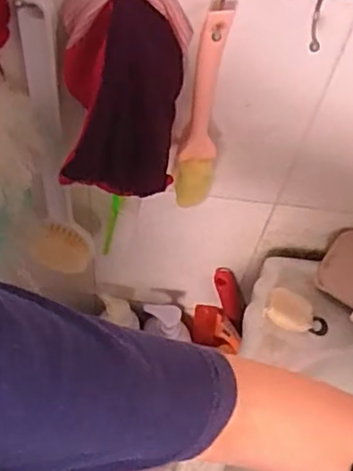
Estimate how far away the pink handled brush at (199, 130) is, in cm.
49.8
